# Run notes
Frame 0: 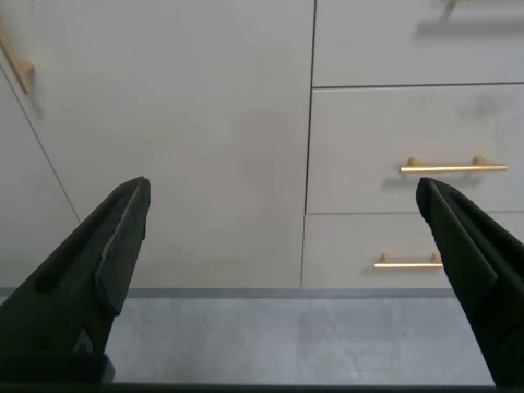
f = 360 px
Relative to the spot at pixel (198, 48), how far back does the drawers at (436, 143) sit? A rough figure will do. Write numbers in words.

Eight centimetres.

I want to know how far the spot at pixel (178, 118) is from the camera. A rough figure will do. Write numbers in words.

Forty-six centimetres.

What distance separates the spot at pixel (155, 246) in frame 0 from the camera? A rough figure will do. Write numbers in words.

Sixty-three centimetres.

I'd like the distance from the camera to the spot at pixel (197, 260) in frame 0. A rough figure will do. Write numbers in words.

Sixty-five centimetres.

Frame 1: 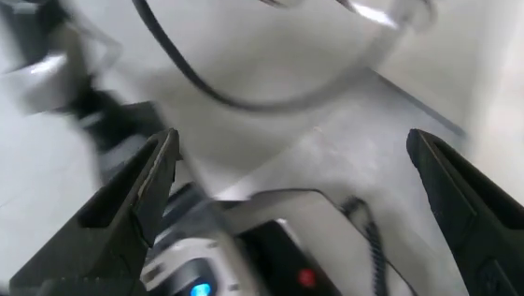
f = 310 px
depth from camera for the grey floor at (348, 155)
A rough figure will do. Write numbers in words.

Eighty-eight centimetres.

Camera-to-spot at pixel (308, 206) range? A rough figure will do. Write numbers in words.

Seventy-four centimetres.

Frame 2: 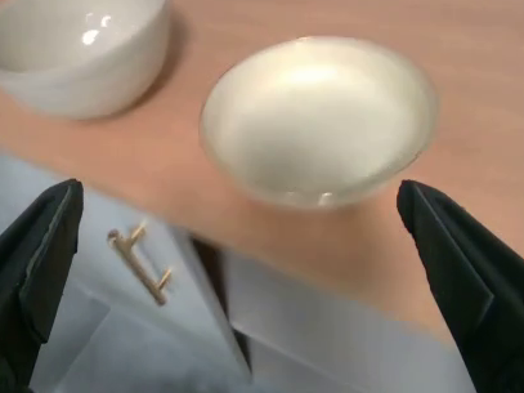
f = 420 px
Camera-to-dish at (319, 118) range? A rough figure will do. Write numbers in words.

Thirty-one centimetres.

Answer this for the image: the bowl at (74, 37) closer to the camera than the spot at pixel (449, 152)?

No.

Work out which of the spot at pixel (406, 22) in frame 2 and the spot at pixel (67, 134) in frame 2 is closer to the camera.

The spot at pixel (67, 134) in frame 2.

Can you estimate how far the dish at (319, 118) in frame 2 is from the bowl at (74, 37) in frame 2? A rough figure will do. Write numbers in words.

Twenty-five centimetres.

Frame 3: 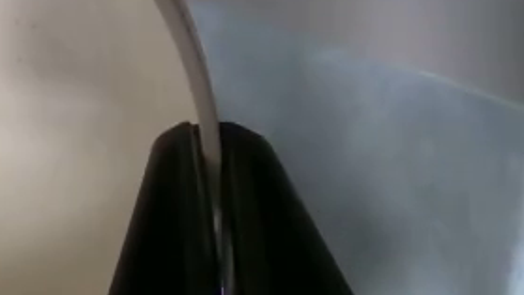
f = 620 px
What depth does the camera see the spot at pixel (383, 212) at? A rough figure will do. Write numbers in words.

Sixty-nine centimetres.

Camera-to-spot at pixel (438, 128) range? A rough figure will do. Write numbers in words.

Sixty-seven centimetres.

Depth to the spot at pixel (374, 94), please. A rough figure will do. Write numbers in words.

Sixty-seven centimetres.

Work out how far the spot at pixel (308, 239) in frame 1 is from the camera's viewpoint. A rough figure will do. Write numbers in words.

Seventy-two centimetres.

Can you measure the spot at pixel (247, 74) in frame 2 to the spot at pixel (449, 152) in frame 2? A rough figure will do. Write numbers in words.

Fifteen centimetres.

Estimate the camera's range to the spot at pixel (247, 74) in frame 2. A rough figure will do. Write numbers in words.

Thirty-three centimetres.

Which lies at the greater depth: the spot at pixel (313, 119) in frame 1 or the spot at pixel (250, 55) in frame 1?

The spot at pixel (313, 119) in frame 1.

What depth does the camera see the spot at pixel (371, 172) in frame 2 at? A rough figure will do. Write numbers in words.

Twenty-eight centimetres.

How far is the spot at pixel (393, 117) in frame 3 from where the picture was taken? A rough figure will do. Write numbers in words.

Sixty-seven centimetres.

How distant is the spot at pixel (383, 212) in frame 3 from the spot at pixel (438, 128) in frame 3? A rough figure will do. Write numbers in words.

Ten centimetres.

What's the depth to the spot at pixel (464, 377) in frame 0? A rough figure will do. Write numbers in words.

Sixty-seven centimetres.

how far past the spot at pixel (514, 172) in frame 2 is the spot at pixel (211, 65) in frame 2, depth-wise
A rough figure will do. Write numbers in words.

Eleven centimetres.

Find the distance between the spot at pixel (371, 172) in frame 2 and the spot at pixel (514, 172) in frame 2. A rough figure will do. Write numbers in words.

Eight centimetres.

